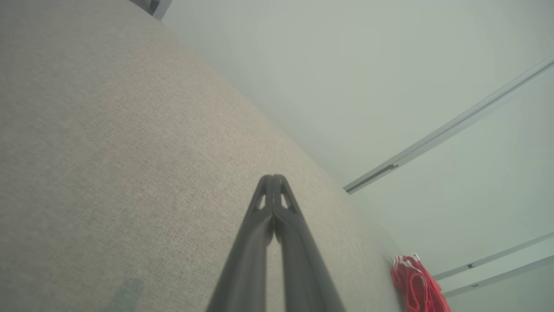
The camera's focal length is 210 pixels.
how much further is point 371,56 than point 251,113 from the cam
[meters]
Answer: 0.263 meters
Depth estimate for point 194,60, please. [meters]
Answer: 0.397 meters
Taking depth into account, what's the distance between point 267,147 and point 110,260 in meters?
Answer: 0.282 meters
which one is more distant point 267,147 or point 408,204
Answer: Point 408,204
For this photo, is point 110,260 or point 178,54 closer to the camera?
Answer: Point 110,260
